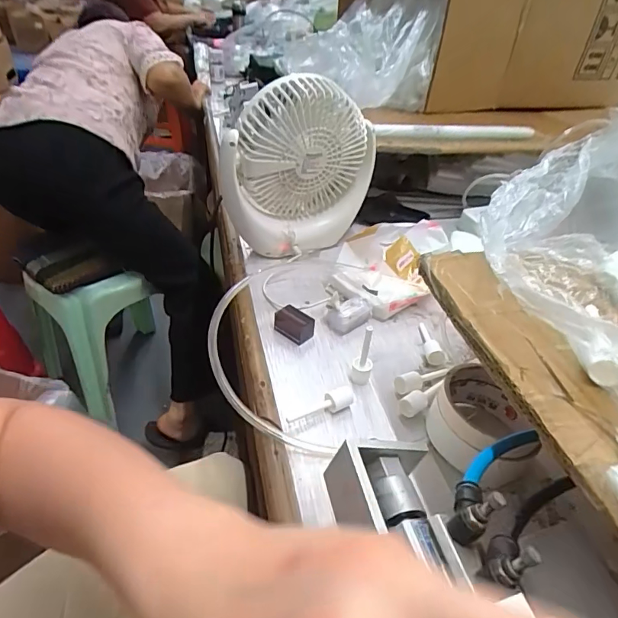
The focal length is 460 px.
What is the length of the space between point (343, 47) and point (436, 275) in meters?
0.749

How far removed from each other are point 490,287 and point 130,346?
1.417 meters

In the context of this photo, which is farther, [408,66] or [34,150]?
[34,150]

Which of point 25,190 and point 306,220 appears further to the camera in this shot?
point 25,190

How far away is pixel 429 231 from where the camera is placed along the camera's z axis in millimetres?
560

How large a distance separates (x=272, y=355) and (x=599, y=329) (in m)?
0.302

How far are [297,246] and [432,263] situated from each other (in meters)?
0.271

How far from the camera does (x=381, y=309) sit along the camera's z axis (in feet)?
1.680

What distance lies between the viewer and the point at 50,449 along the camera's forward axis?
24.6 cm

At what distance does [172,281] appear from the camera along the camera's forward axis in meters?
1.050

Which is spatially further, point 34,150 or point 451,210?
point 34,150

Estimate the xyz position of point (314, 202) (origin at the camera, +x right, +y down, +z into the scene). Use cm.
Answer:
(0.8, -14.7, 63.0)

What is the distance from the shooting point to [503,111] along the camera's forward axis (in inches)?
34.54

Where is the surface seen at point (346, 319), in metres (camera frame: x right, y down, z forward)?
(0.040, 0.011, 0.490)

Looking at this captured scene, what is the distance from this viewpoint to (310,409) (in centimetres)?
40.4

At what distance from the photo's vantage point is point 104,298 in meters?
1.018

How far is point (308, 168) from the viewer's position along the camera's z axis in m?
0.558

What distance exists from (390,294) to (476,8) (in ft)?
1.692

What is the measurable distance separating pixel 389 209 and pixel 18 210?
890mm

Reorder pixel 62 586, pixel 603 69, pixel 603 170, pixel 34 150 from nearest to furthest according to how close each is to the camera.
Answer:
pixel 62 586
pixel 603 170
pixel 603 69
pixel 34 150

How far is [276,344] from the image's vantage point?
0.484 meters

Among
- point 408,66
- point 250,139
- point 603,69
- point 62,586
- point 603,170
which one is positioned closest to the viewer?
point 62,586

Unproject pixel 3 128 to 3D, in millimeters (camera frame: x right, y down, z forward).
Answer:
(-628, -371, 937)
